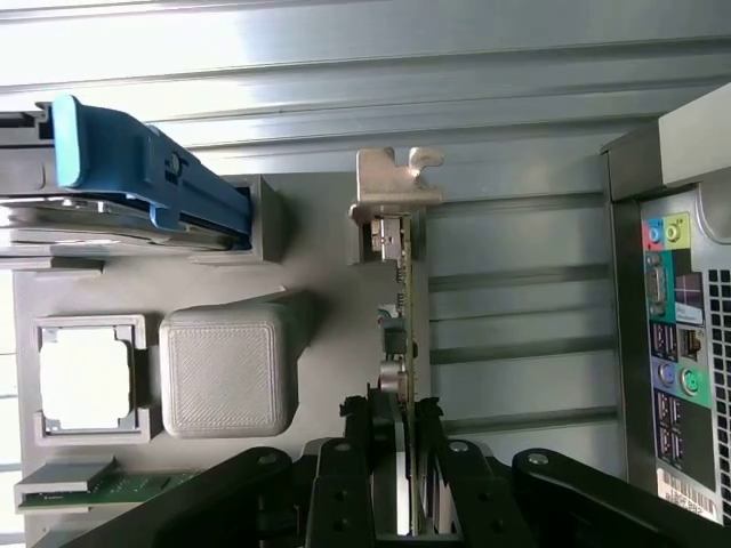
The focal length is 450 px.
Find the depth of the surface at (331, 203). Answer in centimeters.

23.8 cm

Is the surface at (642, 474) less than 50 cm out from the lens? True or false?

true

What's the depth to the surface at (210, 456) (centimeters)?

23.8 cm

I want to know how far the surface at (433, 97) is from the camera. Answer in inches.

9.6 in

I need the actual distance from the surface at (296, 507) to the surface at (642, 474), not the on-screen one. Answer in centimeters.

21.3 cm

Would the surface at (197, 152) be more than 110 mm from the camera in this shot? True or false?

true

